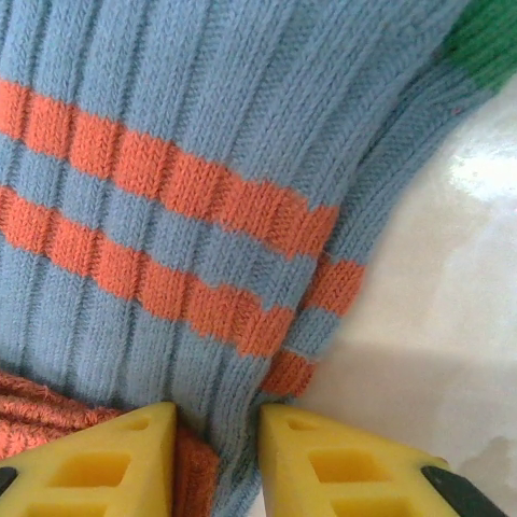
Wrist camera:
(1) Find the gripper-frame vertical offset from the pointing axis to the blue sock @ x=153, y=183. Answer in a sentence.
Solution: Go 5.2 cm up.
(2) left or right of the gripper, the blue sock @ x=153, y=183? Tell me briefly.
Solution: Going by the photo, left.
